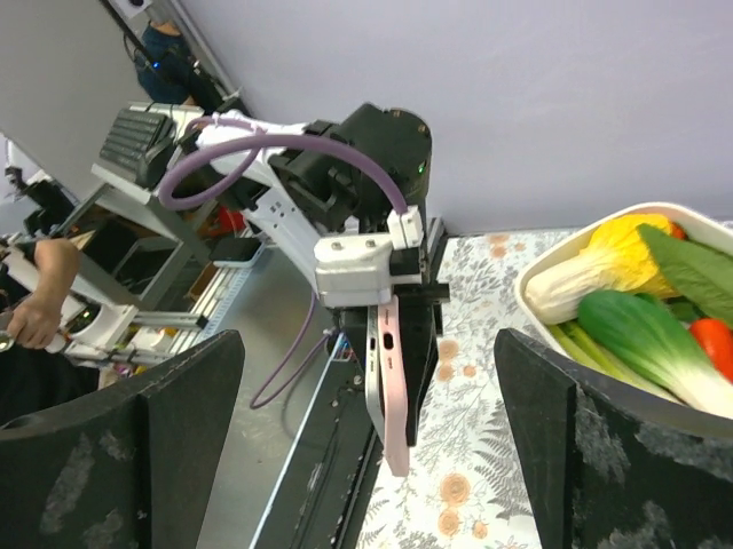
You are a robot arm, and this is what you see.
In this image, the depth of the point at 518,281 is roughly 0.658 m.
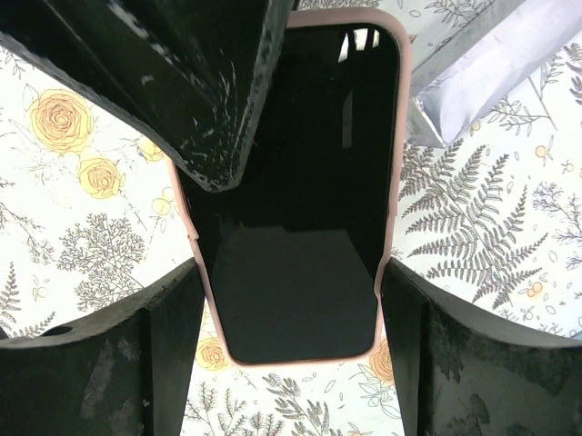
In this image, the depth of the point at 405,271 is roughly 0.123 m.
